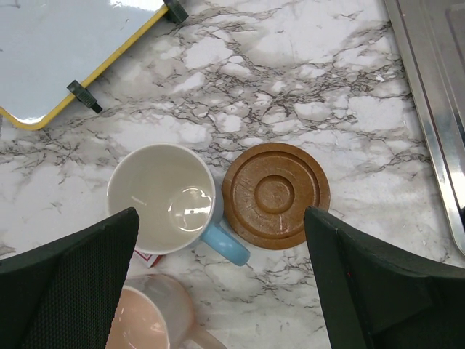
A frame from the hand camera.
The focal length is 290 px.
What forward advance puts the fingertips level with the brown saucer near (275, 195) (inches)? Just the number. 3.7
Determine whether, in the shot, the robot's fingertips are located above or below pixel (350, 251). above
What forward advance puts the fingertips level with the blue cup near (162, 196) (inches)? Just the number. 3.5
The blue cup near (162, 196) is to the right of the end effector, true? nope
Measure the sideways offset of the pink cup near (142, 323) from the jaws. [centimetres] left: 8.7
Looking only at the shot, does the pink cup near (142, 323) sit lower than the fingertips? yep
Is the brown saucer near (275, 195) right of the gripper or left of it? right
